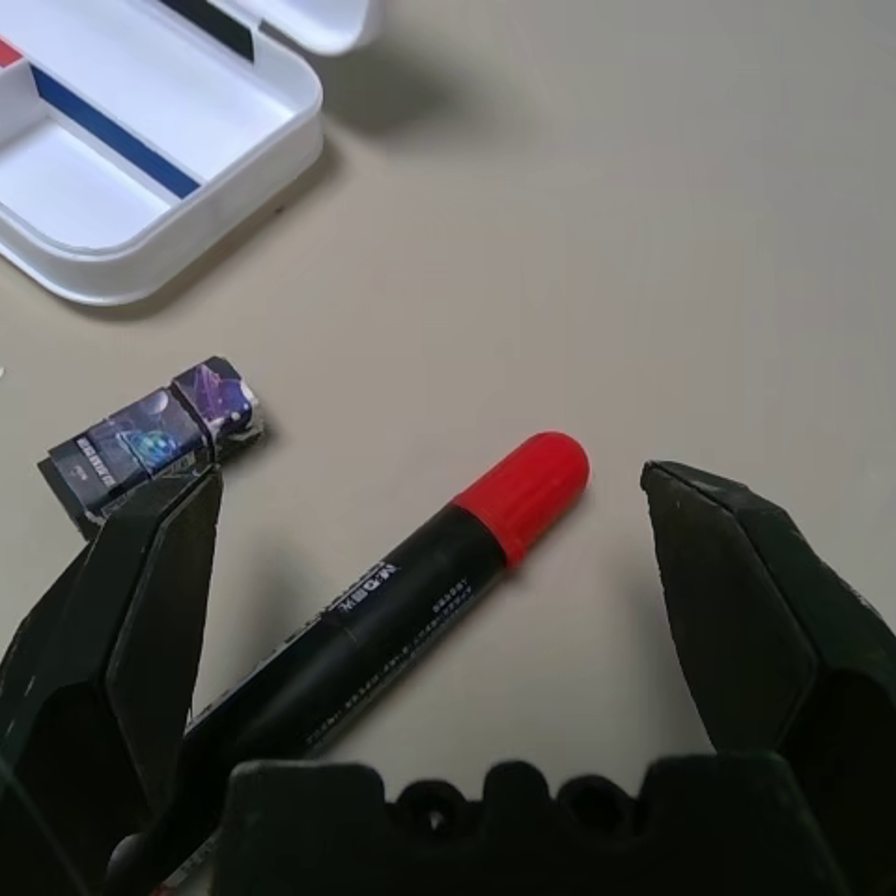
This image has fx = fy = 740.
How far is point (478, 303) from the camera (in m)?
0.183
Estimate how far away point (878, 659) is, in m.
0.074
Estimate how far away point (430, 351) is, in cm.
17.6
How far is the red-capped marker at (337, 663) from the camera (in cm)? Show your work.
Actual span ≈ 1.9 cm
Edges: (305, 627), (372, 702)
Span in the image = √((372 − 305)² + (702 − 627)²) = 101 px
Distance from the camera = focal length × actual span ÷ span in the image = 740 × 1.9 ÷ 101 = 13.9 cm
